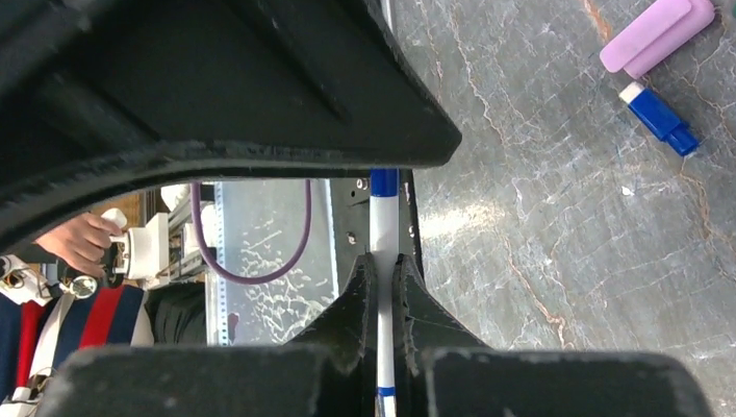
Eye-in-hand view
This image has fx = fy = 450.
Q1. Please report the distance between the lens and the spot at (515, 322).
Options: 66.3 cm | 27.0 cm | 103.9 cm | 42.3 cm
A1. 27.0 cm

Q2. What's the range from the camera to the spot at (677, 166)?
Options: 19.9 cm | 9.3 cm
A2. 19.9 cm

Q3. The spot at (481, 89) and the spot at (687, 185): which of them is farther from the lens?
Options: the spot at (687, 185) | the spot at (481, 89)
A3. the spot at (481, 89)

